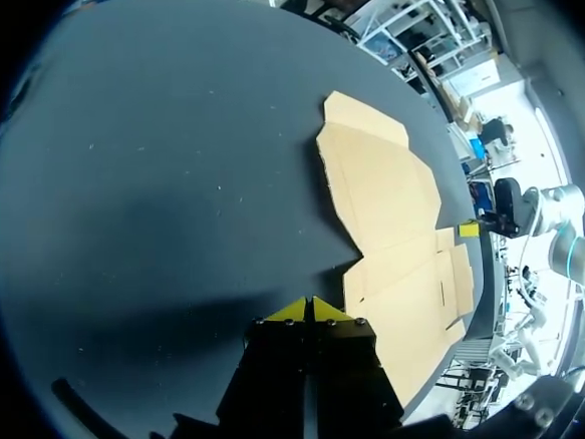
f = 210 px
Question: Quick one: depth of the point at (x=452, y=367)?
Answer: approximately 114.9 centimetres

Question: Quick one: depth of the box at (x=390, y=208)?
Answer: approximately 22.0 centimetres

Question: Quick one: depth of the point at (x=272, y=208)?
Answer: approximately 14.6 centimetres

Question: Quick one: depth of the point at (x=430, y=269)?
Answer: approximately 25.3 centimetres

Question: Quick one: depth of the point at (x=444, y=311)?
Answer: approximately 25.9 centimetres

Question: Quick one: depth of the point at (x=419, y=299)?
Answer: approximately 22.2 centimetres

